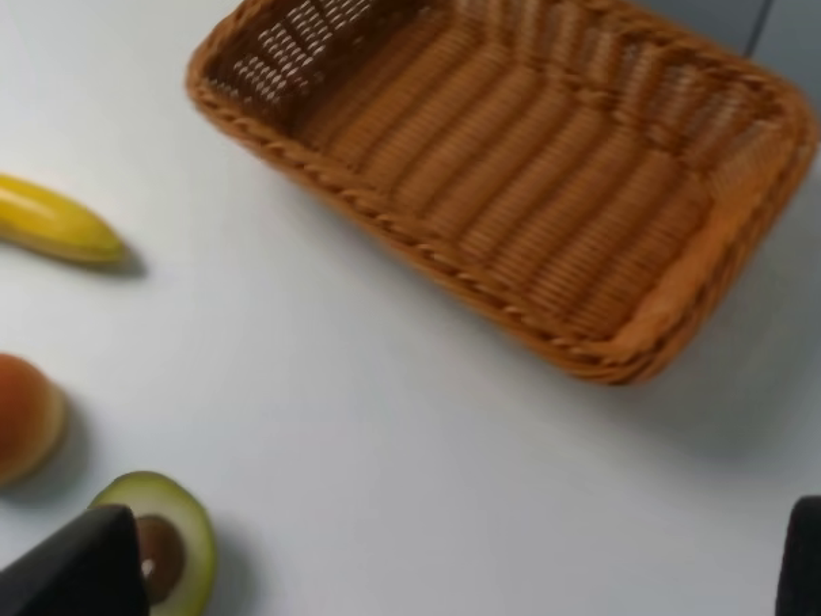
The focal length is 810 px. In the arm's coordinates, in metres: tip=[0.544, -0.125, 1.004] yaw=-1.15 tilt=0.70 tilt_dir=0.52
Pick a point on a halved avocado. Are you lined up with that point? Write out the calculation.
Halved avocado: at (152, 495)
Spot straight below the gripper: (491, 562)
Offset right in the picture: about -0.156 m
Offset up in the picture: about 0.031 m
Picture right, in the arm's axes = (cos(yaw), sin(yaw)) = (cos(-1.15), sin(-1.15)) = (0.408, -0.913)
Picture up, in the arm's axes = (-sin(yaw), cos(yaw)) = (0.913, 0.408)
Move = offset right * picture right + offset up * picture up = -0.156 * (0.408, -0.913) + 0.031 * (0.913, 0.408) = (-0.035, 0.155) m
Target = tip + move = (0.544, -0.125) + (-0.035, 0.155) = (0.509, 0.030) m
Length of the move = sqrt((-0.035)^2 + 0.155^2) = 0.159 m
Lined up (within 0.02 m)? 0.159 >= 0.02, so no
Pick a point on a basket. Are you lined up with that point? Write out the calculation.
Basket: at (565, 156)
Spot straight below the gripper: (491, 562)
Offset right in the picture: about 0.050 m
Offset up in the picture: about 0.223 m
Picture right, in the arm's axes = (cos(yaw), sin(yaw)) = (cos(-1.15), sin(-1.15)) = (0.408, -0.913)
Picture up, in the arm's axes = (-sin(yaw), cos(yaw)) = (0.913, 0.408)
Move = offset right * picture right + offset up * picture up = 0.050 * (0.408, -0.913) + 0.223 * (0.913, 0.408) = (0.224, 0.045) m
Target = tip + move = (0.544, -0.125) + (0.224, 0.045) = (0.768, -0.080) m
Length of the move = sqrt(0.224^2 + 0.045^2) = 0.228 m
Lined up (within 0.02 m)? 0.228 >= 0.02, so no
